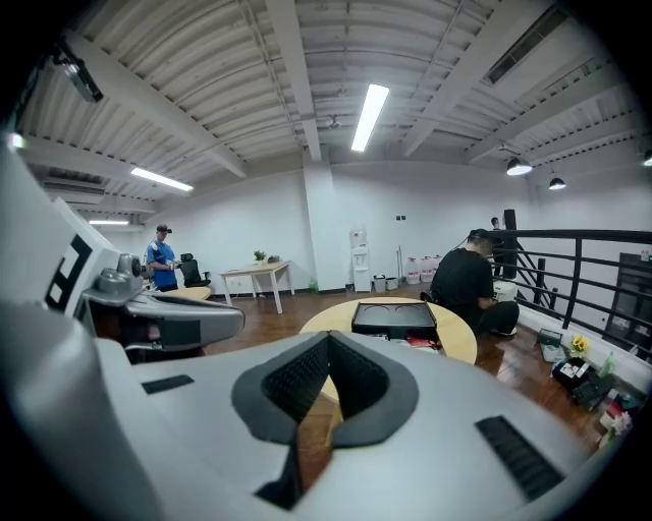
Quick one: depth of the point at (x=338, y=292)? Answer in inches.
Maybe 117.4in.
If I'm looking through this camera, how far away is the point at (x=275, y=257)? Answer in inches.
That's 119.5in.
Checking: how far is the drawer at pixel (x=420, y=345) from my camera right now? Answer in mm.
Looks like 332mm.
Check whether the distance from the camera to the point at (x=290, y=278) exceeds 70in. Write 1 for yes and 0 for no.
1
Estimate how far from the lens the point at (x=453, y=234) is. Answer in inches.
Maybe 110.9in.
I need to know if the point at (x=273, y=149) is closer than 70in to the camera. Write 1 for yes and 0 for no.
0
